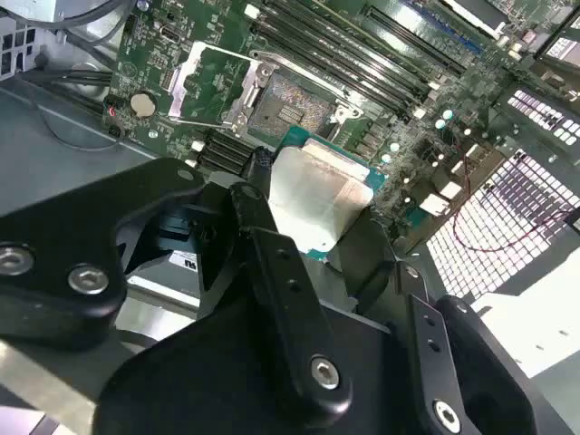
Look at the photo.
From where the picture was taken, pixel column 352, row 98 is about 295 mm away.
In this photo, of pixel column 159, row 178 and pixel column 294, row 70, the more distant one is pixel column 294, row 70.
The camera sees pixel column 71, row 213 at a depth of 71 mm.
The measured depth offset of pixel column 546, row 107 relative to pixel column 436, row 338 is 154 mm.
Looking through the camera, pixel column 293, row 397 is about 58 mm away.
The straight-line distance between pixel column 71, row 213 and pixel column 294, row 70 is 245 mm.
